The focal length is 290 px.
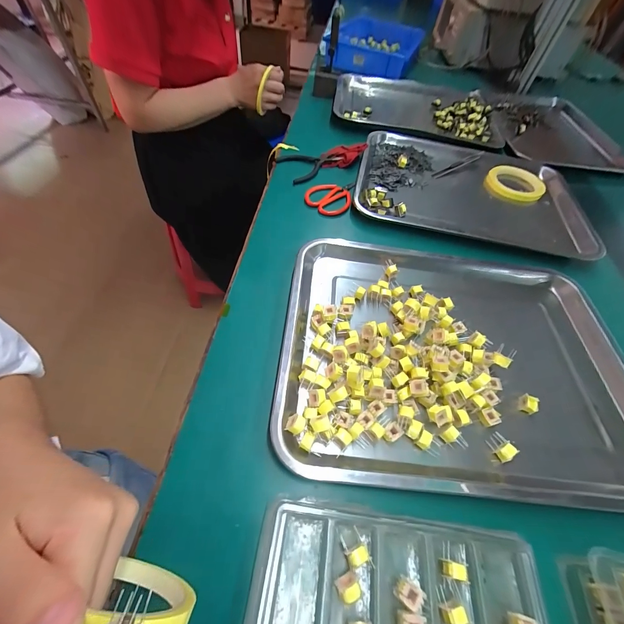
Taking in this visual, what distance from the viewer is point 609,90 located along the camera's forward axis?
0.988 meters

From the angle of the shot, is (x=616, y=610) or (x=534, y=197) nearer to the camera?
(x=616, y=610)

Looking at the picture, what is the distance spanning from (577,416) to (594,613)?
16.4 centimetres

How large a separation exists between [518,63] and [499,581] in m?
1.191

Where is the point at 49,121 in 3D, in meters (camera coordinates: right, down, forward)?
(-1.620, -1.175, 1.804)

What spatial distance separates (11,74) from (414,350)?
2.610 m

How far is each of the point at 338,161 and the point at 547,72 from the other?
0.839m

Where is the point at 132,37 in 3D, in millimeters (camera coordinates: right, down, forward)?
(-337, -516, 547)

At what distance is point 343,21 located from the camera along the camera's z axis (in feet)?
2.553

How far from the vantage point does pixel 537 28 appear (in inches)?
30.39

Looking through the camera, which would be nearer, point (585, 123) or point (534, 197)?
point (534, 197)

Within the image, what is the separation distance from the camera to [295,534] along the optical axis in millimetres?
232

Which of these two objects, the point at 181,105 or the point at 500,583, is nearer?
the point at 500,583

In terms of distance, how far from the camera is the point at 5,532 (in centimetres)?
13.5

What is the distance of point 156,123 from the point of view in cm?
65.2

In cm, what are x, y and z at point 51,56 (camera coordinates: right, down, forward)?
(-154.8, -151.9, 173.2)

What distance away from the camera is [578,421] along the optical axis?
1.009 feet

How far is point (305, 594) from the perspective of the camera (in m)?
0.213

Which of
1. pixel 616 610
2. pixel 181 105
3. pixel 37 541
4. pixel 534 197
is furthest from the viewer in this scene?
pixel 181 105

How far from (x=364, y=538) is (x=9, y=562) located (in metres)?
0.212

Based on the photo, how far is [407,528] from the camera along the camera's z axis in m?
0.234

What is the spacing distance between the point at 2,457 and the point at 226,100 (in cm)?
74.8

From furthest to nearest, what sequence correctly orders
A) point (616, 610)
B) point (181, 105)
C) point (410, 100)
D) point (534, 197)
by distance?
point (410, 100)
point (181, 105)
point (534, 197)
point (616, 610)
